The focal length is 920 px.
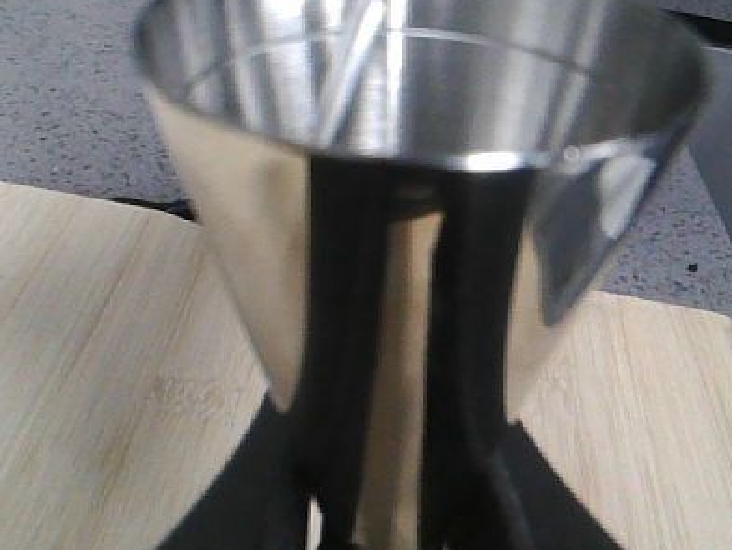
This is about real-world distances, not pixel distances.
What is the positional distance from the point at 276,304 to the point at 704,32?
29.24 inches

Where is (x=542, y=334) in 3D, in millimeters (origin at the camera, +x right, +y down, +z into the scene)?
(15, 5, 79)

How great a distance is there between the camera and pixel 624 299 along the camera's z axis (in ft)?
0.920

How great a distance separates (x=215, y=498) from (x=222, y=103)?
4.1 centimetres

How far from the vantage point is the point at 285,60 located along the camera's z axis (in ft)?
0.344

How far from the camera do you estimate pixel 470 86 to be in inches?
4.42

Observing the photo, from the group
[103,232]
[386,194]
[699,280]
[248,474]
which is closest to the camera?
[386,194]

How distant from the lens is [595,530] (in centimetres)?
7.9

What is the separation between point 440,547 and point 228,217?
0.110 feet

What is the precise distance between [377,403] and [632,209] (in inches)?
1.04

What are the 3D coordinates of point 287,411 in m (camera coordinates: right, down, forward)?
(-0.007, 0.013, 0.087)

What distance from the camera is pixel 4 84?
0.353m

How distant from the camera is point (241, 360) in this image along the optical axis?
23.2cm

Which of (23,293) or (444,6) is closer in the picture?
(444,6)

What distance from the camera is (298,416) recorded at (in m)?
0.085

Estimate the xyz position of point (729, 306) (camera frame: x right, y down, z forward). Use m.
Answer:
(0.126, 0.011, 0.318)

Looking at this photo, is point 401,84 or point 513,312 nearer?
point 513,312

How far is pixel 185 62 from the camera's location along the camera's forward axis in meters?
0.093

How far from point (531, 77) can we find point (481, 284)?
4.3 cm

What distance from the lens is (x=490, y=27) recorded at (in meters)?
0.109

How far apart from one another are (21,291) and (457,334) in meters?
0.190

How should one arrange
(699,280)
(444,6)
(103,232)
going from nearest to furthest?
(444,6) → (103,232) → (699,280)

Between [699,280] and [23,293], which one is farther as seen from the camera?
[699,280]
